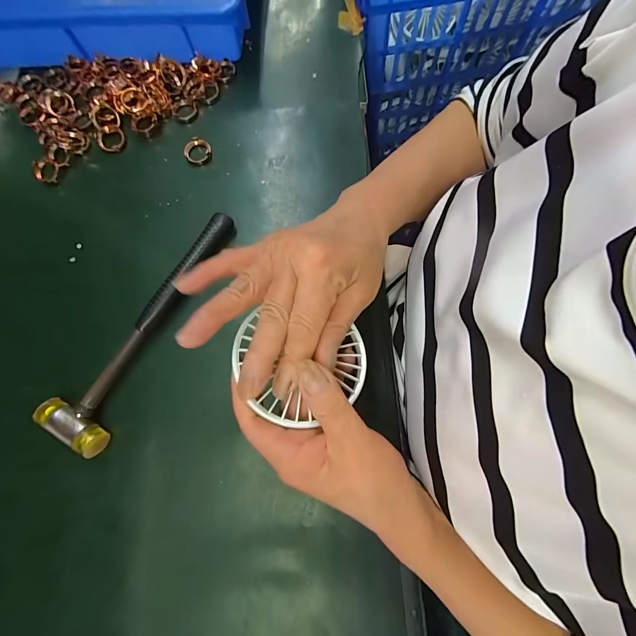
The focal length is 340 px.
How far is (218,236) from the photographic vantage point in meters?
0.329

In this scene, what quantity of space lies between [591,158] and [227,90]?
367mm

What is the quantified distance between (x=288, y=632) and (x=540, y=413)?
25.5cm

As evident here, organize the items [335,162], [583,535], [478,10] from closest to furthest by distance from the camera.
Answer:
[583,535]
[335,162]
[478,10]

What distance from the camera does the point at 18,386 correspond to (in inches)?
12.43

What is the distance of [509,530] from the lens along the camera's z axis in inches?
6.82

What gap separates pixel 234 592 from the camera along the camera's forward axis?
0.867 ft

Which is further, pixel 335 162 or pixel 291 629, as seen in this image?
pixel 335 162

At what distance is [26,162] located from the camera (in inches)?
14.19

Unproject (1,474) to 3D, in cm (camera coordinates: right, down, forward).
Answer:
(-27.4, 13.5, 29.6)

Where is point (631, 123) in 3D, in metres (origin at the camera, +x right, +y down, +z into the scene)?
(0.139, -0.087, 0.152)

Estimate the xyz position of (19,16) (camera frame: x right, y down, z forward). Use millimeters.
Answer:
(-292, -294, 334)

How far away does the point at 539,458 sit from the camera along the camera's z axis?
6.33 inches

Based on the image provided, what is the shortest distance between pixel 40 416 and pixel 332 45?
0.479 metres

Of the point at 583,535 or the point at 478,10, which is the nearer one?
the point at 583,535

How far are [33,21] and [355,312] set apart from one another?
1.441 ft

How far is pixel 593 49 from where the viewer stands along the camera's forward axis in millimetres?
174

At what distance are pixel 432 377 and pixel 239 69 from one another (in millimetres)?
397

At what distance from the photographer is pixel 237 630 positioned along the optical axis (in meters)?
0.261

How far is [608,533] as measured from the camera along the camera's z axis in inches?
5.50

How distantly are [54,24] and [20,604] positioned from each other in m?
0.528

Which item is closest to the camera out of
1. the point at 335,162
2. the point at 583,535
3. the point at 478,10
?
the point at 583,535

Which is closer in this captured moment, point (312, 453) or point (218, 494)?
point (312, 453)
